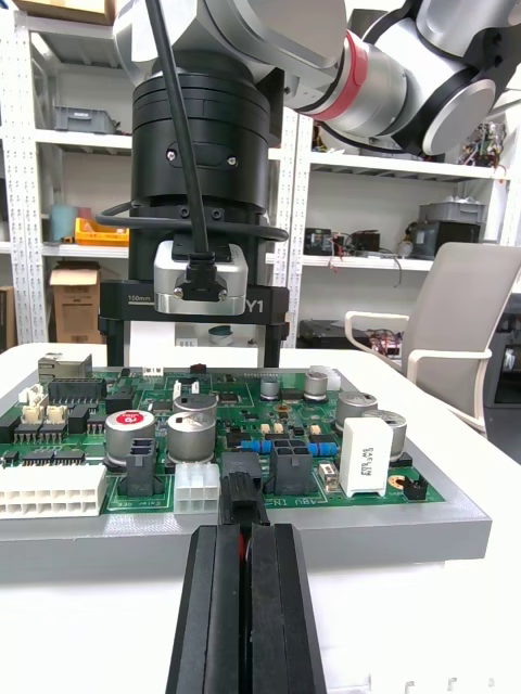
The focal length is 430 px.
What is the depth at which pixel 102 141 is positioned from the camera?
7.061ft

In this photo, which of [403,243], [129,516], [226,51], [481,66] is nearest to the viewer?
[129,516]

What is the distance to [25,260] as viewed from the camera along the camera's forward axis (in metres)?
2.23

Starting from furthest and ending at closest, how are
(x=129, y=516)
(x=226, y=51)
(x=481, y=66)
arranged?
(x=481, y=66) > (x=226, y=51) > (x=129, y=516)

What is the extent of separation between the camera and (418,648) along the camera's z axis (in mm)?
147

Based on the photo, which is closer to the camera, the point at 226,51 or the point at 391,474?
the point at 391,474

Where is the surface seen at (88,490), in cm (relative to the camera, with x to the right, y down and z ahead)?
(-5.1, 4.4, 12.8)

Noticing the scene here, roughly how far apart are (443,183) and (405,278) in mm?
698

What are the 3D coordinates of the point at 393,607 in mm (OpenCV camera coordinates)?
(46, 89, 142)

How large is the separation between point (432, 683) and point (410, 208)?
312.0cm

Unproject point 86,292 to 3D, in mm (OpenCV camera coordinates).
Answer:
(-958, -299, 2388)

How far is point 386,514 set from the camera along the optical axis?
137mm

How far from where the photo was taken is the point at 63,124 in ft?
7.00

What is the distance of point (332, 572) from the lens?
13.6 cm

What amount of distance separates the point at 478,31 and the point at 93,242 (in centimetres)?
230.9

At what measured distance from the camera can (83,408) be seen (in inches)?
7.54

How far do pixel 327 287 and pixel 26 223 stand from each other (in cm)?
181.0

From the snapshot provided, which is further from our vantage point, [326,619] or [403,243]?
[403,243]

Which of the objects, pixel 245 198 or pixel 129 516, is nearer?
pixel 129 516

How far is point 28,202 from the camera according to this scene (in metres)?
2.16

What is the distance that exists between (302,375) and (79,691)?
18.9cm

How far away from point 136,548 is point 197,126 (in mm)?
222

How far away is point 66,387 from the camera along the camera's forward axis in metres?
0.21
